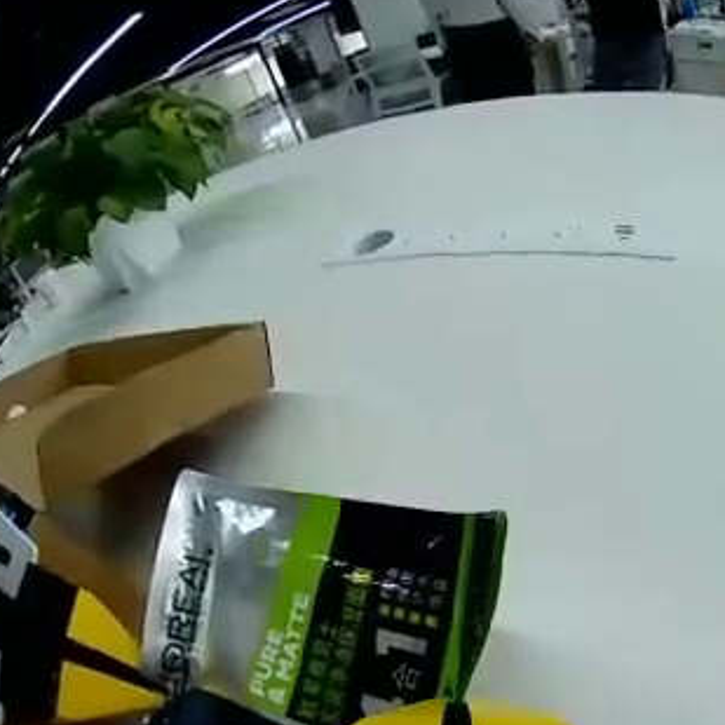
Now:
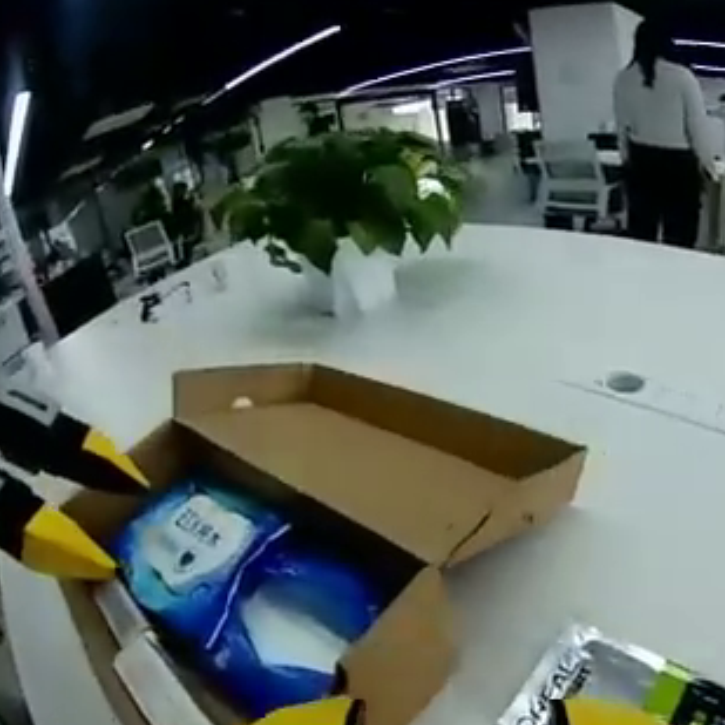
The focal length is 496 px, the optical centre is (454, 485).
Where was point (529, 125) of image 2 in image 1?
[359, 45]
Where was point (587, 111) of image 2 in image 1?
[409, 14]
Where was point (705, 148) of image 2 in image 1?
[524, 14]
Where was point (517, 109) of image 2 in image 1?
[340, 34]
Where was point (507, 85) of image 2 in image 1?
[330, 15]
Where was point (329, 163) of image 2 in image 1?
[75, 153]
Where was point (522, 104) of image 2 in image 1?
[342, 28]
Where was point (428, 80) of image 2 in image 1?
[250, 34]
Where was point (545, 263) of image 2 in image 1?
[330, 164]
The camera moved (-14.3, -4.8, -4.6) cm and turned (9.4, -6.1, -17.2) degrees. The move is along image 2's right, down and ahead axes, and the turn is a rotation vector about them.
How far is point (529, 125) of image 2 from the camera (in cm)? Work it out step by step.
Match in image 1: (359, 45)
Lens distortion: too large to triangulate
Estimated depth ≈ 441.3 cm
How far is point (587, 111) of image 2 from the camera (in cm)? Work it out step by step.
Match in image 1: (409, 14)
Lens distortion: too large to triangulate
Estimated depth ≈ 394.9 cm
